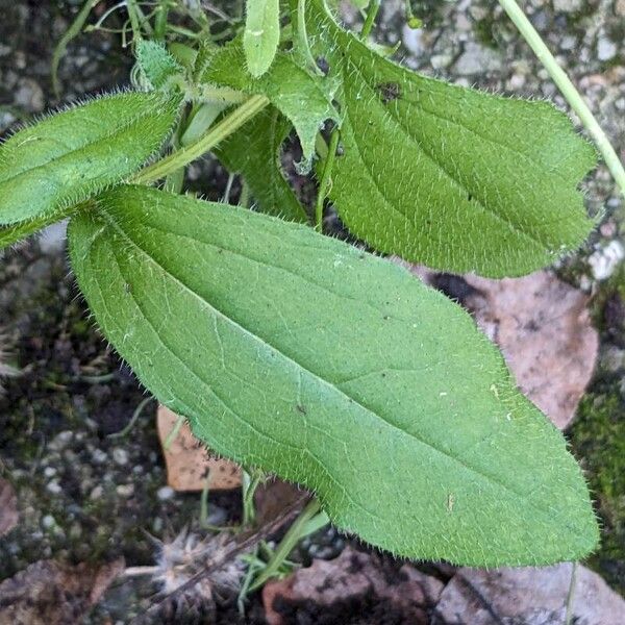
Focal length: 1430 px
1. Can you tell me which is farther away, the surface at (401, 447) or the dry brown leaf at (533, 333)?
the dry brown leaf at (533, 333)
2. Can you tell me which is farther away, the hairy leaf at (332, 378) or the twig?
the twig
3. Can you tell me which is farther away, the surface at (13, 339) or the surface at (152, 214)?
the surface at (13, 339)
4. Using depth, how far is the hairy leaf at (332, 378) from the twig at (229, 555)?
~5.3 centimeters
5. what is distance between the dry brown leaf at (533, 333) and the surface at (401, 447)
~4.7 centimeters
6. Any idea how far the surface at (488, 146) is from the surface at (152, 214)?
~3.9 centimeters
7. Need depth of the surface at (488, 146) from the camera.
~16.5 centimeters
